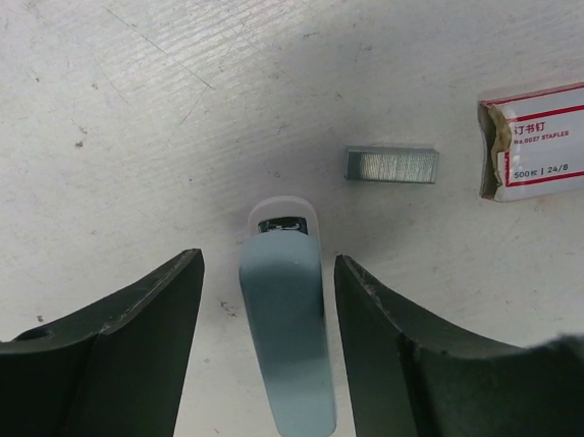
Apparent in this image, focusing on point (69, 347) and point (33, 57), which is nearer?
point (69, 347)

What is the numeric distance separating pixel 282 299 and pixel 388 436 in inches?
2.45

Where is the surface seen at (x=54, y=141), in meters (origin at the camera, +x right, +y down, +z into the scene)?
(-0.099, -0.032, 0.163)

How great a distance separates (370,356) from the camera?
89 millimetres

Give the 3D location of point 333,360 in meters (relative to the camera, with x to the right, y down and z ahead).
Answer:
(0.021, 0.072, 0.205)

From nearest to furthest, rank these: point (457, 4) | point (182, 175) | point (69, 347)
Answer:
point (69, 347) → point (457, 4) → point (182, 175)

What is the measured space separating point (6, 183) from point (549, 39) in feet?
0.741

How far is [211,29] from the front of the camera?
146 millimetres

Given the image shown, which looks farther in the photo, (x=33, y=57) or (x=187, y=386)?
(x=187, y=386)

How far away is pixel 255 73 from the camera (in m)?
0.152

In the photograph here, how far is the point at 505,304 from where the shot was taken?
189mm

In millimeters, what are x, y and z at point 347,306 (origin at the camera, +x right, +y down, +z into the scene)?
(16, 26, 121)

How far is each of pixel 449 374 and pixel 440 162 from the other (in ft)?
0.427

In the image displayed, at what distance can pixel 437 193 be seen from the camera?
0.554ft

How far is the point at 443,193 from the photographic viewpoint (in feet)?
0.554

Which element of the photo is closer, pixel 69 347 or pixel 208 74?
pixel 69 347

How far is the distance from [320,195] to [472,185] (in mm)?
63

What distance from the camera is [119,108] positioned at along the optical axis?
15.8cm

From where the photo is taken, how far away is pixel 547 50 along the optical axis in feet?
0.482

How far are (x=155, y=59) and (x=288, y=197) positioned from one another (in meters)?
0.075

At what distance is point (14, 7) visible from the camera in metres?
0.144

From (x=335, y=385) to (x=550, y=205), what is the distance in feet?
0.439

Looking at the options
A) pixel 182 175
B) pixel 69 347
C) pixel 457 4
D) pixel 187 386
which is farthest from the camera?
pixel 187 386
